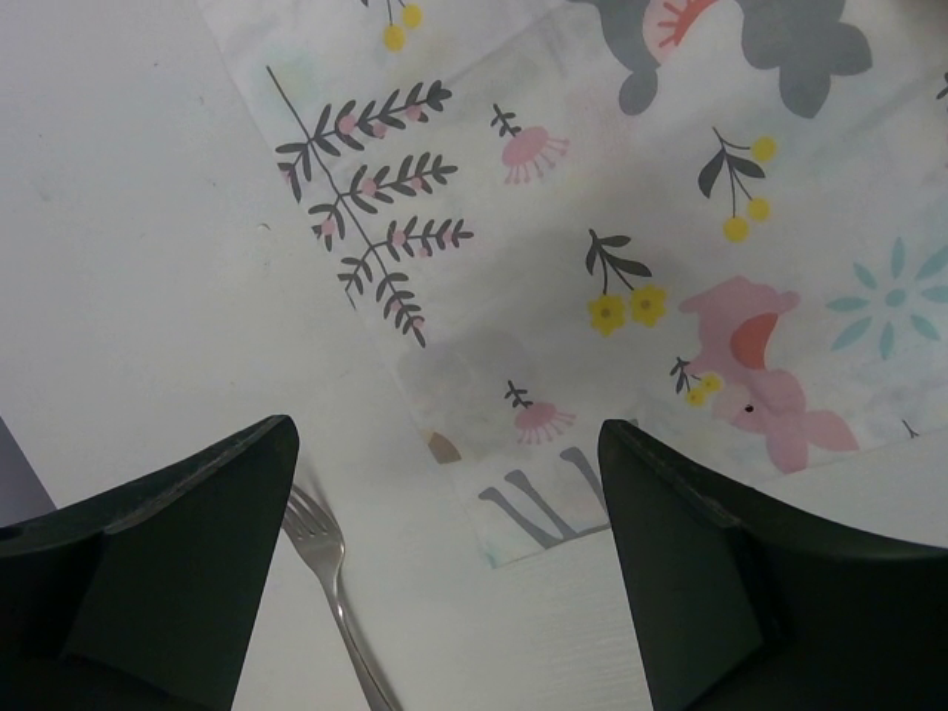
the fork at (334, 593) sideways correction: left 5.9 cm
the fork at (334, 593) along-axis distance ahead of gripper: 0.9 cm
